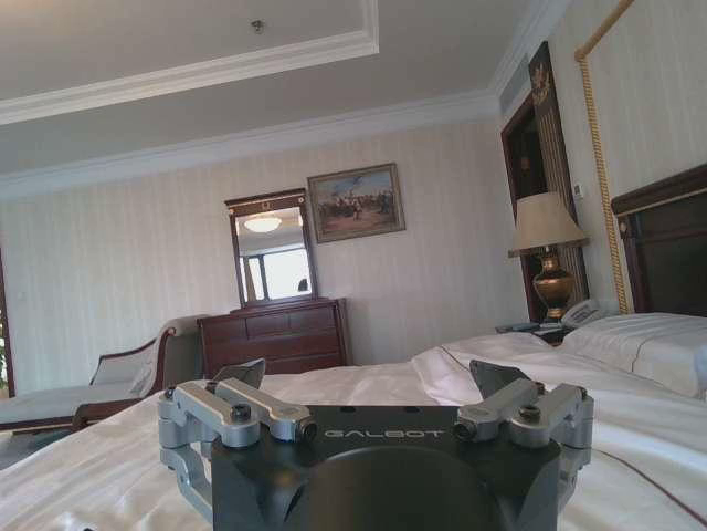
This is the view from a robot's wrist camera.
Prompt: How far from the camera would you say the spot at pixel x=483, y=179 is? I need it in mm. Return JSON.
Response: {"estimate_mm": 3616}

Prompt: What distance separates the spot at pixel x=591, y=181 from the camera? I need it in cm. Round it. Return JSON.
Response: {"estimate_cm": 220}

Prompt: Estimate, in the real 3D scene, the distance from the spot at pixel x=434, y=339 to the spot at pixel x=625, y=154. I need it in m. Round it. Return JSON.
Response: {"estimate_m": 2.11}

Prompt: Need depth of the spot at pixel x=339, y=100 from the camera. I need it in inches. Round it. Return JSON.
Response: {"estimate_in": 134}

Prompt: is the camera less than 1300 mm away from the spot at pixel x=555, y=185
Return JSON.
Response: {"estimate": false}

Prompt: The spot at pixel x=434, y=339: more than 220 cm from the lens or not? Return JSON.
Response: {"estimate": true}

